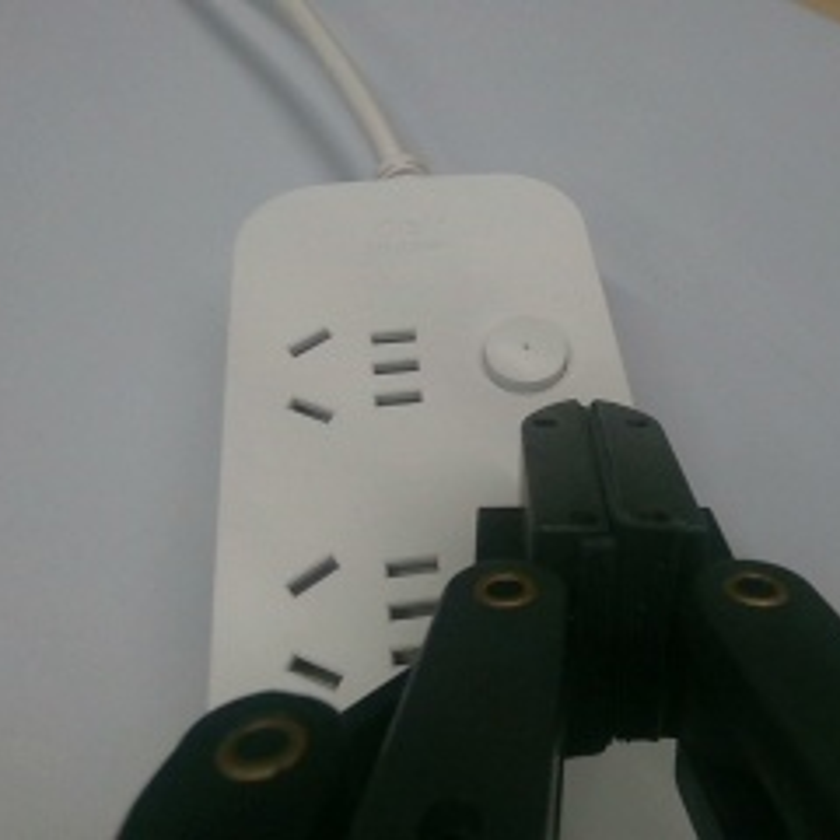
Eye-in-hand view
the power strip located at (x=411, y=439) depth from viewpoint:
12 centimetres
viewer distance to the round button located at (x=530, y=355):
13 centimetres
